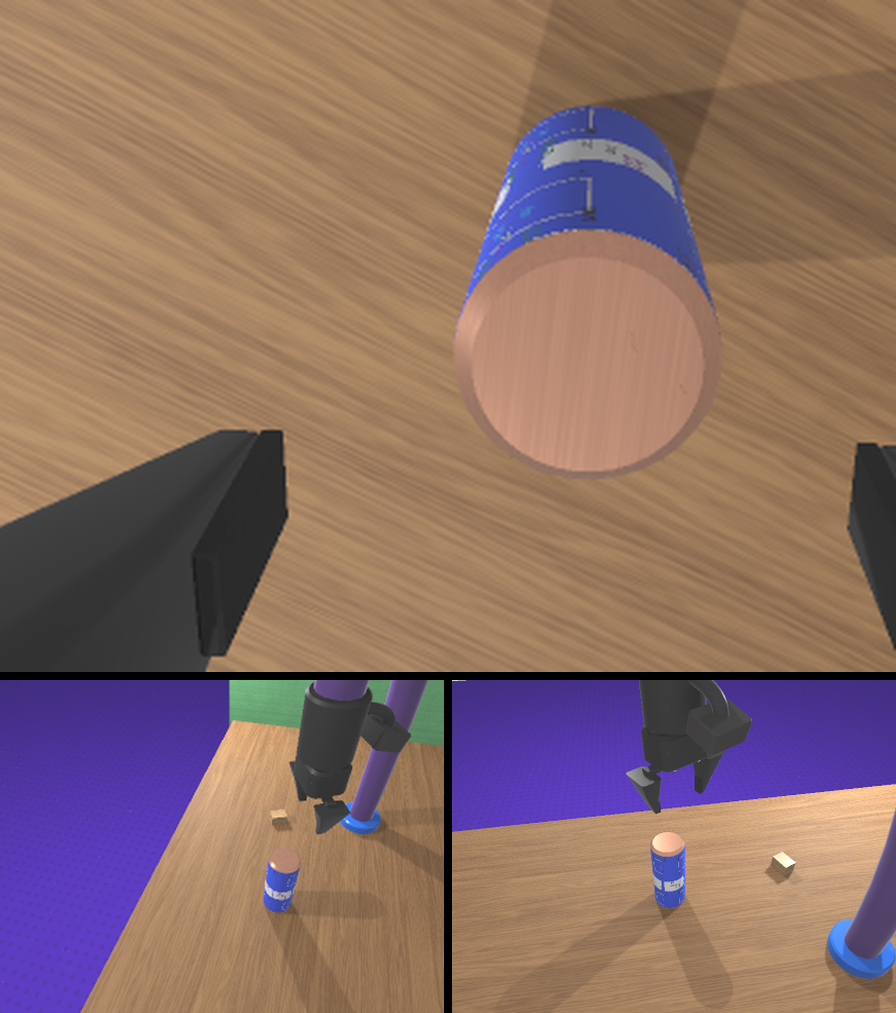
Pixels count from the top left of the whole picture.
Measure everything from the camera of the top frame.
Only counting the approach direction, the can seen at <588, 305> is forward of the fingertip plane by 0.089 m.
